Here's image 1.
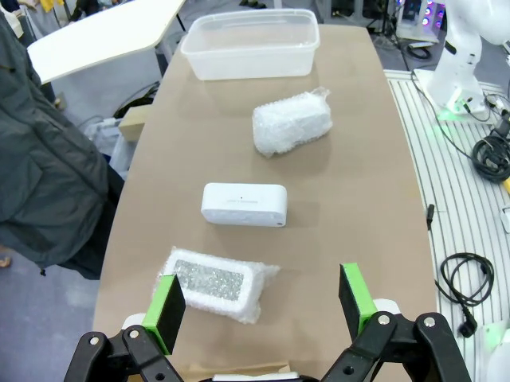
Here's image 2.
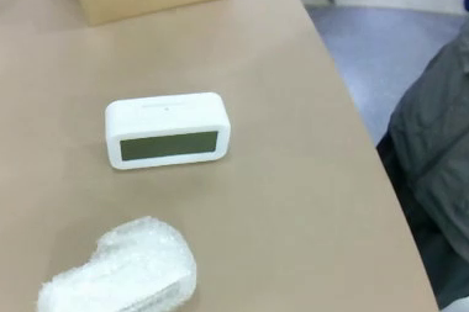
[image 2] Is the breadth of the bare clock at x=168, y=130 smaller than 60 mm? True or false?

false

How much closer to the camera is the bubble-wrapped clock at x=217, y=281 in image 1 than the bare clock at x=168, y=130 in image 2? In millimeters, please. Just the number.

68

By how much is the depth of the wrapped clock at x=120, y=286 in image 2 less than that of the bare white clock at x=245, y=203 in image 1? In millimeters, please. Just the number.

64

